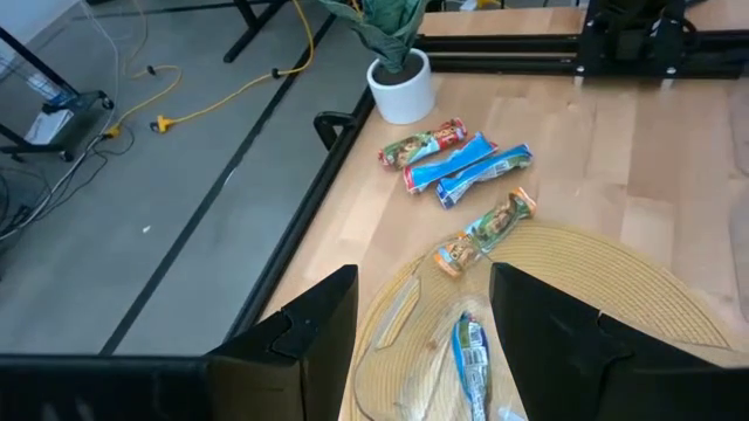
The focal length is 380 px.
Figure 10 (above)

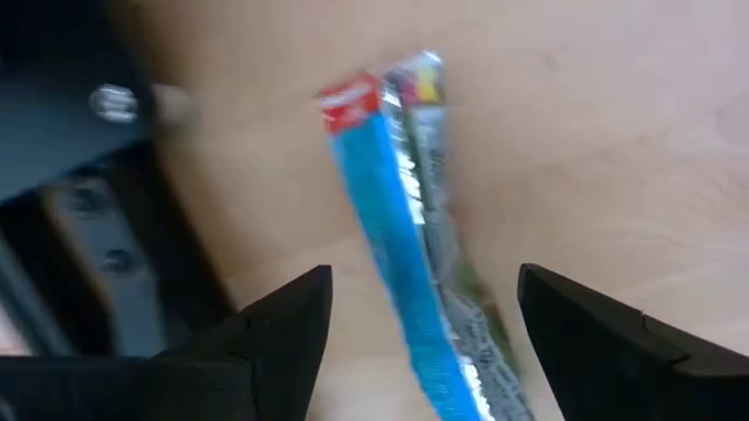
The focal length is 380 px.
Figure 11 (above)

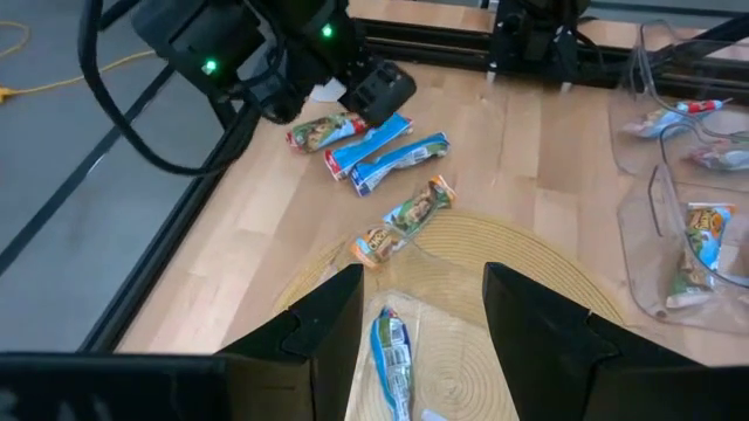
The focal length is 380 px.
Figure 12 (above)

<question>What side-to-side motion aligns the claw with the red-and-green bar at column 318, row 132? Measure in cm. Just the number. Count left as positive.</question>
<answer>+9</answer>
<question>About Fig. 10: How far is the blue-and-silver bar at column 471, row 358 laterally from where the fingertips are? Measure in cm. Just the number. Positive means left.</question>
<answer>-8</answer>
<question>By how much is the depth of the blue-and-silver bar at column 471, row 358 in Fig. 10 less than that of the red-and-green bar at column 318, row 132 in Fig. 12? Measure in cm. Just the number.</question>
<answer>12</answer>
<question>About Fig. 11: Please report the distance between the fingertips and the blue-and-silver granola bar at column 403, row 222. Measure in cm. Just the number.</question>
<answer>2</answer>
